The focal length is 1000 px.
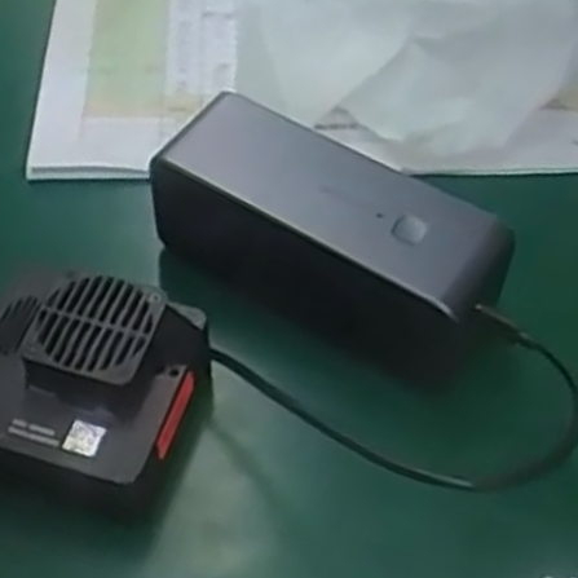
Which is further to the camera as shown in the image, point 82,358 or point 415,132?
point 415,132

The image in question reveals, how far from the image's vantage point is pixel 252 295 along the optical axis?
39.0 cm

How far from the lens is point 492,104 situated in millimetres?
429

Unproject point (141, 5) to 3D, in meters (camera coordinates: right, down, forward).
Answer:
(-0.075, -0.144, 0.503)

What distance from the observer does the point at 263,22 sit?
47.1 centimetres

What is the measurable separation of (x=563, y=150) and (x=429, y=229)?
11.9 centimetres

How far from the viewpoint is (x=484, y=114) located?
16.90 inches

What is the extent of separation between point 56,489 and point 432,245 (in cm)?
15.2

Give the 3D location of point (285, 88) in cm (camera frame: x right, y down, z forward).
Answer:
(-0.2, -9.1, 45.5)

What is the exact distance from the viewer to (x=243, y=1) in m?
0.485

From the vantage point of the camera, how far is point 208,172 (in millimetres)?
362

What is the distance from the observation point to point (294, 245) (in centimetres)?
35.7

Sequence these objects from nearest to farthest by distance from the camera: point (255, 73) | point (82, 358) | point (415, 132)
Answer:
1. point (82, 358)
2. point (415, 132)
3. point (255, 73)

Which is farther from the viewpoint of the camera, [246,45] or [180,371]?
[246,45]

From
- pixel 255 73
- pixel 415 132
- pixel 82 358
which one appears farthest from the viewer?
pixel 255 73

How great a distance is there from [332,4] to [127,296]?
182mm

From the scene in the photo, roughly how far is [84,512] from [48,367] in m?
0.053

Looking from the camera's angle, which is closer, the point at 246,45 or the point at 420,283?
the point at 420,283

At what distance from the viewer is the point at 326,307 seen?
374 millimetres

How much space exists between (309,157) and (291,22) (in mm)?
113

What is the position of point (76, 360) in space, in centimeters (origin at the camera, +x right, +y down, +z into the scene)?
(-7.1, 2.4, 33.1)

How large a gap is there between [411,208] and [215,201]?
7.1cm

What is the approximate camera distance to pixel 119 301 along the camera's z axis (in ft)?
1.110
